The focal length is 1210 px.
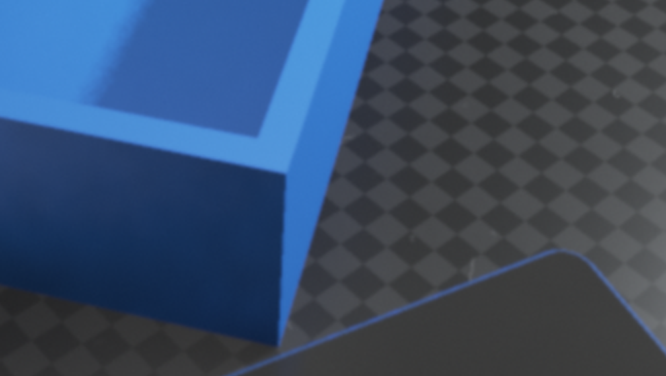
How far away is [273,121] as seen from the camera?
32.4 centimetres

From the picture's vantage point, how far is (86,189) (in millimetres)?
333

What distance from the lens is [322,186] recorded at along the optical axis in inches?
15.65

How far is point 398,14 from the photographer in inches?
18.79

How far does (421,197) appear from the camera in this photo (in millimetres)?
411
